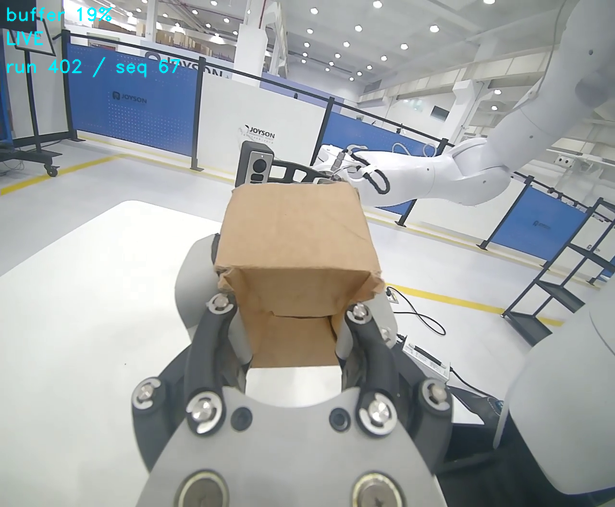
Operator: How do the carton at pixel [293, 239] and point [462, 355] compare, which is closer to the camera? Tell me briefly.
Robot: The carton at pixel [293, 239] sits closer.
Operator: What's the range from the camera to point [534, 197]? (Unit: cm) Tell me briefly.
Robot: I'd say 299 centimetres.
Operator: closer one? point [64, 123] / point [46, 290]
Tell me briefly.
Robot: Point [46, 290] sits closer.
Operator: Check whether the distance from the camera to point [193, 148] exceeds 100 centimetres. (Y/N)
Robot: Y
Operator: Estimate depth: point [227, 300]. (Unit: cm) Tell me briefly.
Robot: The camera is 9 centimetres from point [227, 300].
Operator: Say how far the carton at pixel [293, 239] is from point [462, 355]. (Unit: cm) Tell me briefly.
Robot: My estimate is 171 centimetres.
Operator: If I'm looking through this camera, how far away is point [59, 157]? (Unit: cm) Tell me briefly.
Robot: Depth: 207 centimetres.
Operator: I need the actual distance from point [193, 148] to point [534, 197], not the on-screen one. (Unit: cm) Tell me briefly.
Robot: Somewhere around 459 centimetres.
